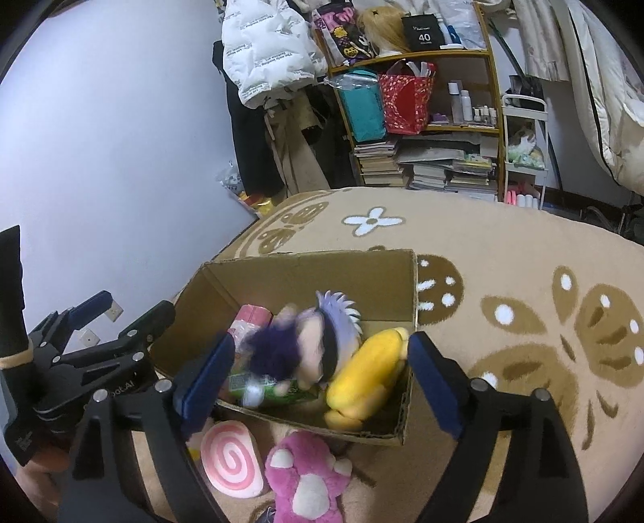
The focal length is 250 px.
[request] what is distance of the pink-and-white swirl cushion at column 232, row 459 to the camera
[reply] 6.3 inches
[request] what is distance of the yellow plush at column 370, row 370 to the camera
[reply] 6.6 inches
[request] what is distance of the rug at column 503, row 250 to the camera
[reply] 11.5 inches
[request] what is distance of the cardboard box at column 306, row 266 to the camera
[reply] 9.5 inches
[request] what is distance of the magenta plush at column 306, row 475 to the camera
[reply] 5.8 inches
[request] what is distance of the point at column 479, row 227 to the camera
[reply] 13.5 inches
